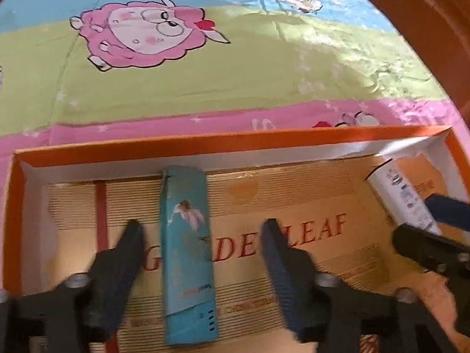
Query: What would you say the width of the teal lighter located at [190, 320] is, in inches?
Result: Approximately 0.8 inches
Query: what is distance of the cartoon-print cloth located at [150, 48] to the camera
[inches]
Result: Approximately 8.0 inches
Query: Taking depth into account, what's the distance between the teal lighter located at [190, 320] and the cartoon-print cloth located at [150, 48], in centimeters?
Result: Approximately 18.3 centimeters
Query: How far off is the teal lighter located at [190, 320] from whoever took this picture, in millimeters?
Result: Approximately 96 millimeters
